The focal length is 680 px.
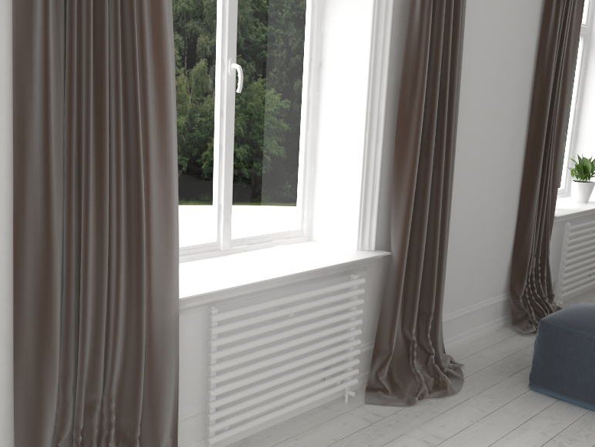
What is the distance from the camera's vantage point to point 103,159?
194 cm

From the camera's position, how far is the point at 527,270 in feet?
14.1

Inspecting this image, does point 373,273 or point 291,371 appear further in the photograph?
point 373,273

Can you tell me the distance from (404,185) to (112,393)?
1.63 m

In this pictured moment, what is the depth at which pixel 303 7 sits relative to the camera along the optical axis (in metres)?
3.14

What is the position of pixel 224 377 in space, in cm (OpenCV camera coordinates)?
(-27, 57, 246)

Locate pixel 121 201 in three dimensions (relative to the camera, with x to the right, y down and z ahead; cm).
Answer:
(-52, -7, 198)

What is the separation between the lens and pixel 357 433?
2.83 m

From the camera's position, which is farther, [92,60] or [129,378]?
[129,378]

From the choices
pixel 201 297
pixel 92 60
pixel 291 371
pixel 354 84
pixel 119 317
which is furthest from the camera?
pixel 354 84

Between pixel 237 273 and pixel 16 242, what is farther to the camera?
pixel 237 273

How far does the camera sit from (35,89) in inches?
71.2

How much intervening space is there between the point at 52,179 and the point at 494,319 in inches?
125

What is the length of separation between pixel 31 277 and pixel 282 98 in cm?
160

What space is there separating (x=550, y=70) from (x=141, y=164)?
2945mm

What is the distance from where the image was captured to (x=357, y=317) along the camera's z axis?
3219 millimetres

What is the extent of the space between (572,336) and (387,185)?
1100 millimetres

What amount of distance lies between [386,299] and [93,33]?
1871 mm

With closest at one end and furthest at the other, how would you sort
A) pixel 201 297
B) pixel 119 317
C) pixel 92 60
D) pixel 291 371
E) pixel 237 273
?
pixel 92 60
pixel 119 317
pixel 201 297
pixel 237 273
pixel 291 371

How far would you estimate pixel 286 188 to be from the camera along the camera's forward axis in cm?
324

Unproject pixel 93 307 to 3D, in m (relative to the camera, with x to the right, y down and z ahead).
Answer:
(-0.61, 0.25, 1.99)

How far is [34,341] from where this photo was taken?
6.23 feet

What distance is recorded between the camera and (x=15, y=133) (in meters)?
1.83
